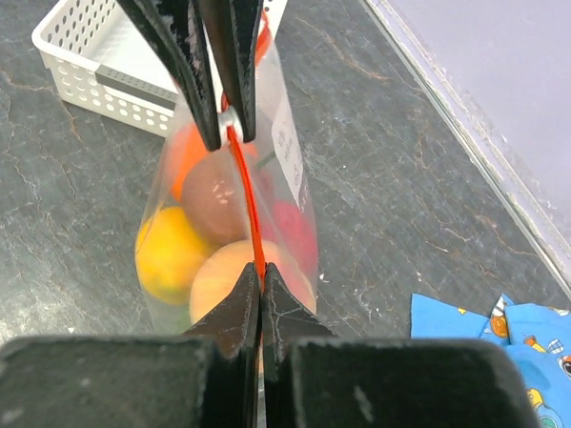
fingertip-to-blue cloth at pixel (534,333) distance ... 44 cm
